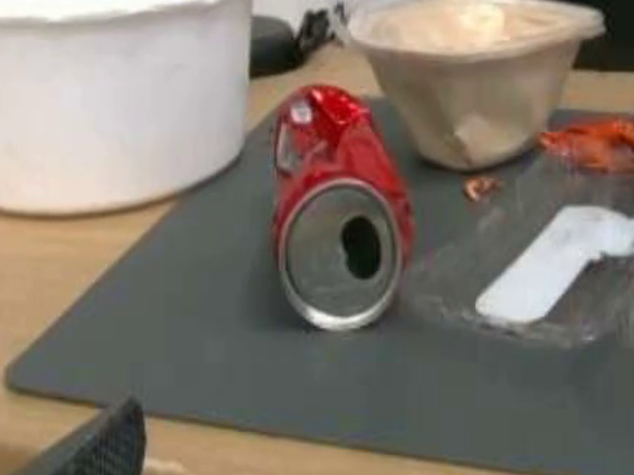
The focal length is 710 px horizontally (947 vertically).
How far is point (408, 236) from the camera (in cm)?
31.2
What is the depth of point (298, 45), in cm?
71.7
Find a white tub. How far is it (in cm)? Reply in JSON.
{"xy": [85, 78], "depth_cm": 37.7}
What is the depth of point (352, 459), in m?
0.25
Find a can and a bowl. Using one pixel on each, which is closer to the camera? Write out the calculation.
Can: at (345, 229), depth ~ 30.0 cm
Bowl: at (470, 66), depth ~ 40.8 cm
Depths: 30.0 < 40.8
Closer to the camera: can
